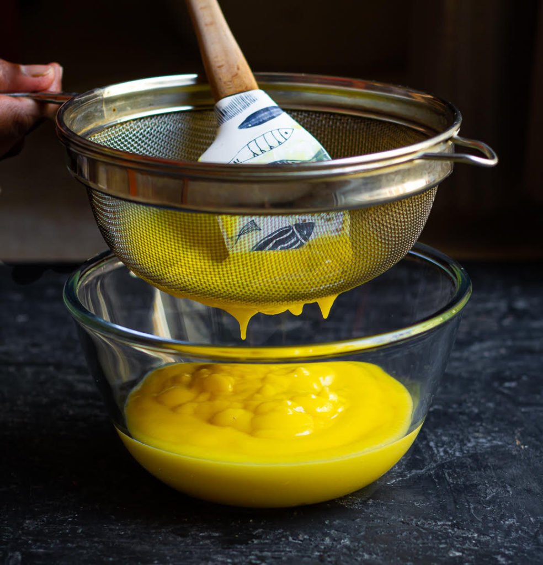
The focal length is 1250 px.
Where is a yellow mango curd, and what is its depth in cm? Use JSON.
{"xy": [267, 429], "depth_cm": 60.8}
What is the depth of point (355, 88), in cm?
70.6
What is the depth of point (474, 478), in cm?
64.7
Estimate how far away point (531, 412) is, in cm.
71.3
